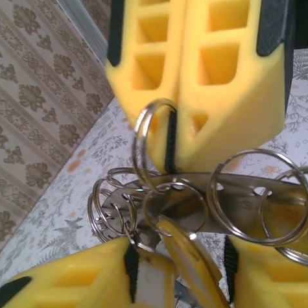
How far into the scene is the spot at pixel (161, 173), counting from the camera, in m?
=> 0.070 meters
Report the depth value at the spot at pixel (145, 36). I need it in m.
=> 0.077 meters
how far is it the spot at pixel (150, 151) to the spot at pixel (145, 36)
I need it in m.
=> 0.036 meters
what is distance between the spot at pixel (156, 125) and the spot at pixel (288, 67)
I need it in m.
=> 0.039 meters
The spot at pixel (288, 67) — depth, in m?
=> 0.065 meters
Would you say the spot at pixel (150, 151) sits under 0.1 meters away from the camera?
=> yes
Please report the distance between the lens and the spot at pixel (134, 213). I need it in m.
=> 0.088 meters
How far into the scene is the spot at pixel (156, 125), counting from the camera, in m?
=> 0.069 meters
